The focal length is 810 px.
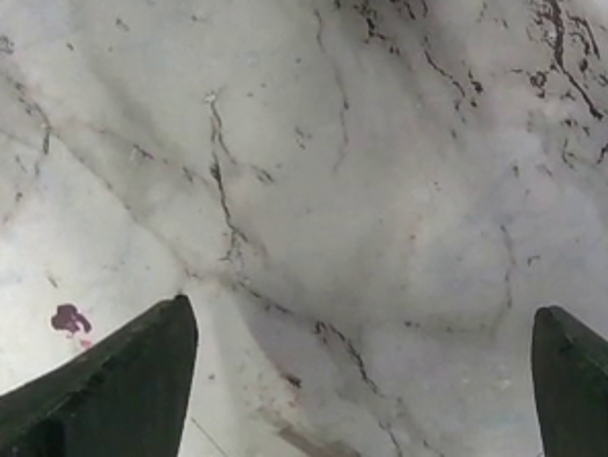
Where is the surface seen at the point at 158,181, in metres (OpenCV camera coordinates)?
(-0.029, -0.010, 0.167)

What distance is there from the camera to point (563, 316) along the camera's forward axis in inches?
5.24

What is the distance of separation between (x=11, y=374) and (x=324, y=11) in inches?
4.55

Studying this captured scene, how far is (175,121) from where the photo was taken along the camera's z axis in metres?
0.161

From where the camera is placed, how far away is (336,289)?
0.161m

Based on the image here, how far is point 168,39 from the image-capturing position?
15.6 centimetres

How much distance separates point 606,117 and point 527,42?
1.9 centimetres

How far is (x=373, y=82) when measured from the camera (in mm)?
145

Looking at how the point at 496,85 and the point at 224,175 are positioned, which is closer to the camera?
the point at 496,85

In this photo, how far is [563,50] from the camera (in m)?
0.132

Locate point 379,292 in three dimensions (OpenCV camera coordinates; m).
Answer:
(0.015, 0.012, 0.158)

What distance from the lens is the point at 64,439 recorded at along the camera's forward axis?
0.095 metres

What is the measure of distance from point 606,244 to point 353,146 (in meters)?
0.050

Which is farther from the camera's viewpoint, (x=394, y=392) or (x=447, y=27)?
(x=394, y=392)

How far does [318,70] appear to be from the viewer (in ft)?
0.485

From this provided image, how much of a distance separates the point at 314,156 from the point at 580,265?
0.054 metres

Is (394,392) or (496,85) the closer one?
(496,85)

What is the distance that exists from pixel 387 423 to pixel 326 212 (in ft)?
0.153

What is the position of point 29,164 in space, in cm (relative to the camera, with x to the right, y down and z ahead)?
(-5.7, -1.3, 17.6)

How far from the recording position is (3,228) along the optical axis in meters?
0.184
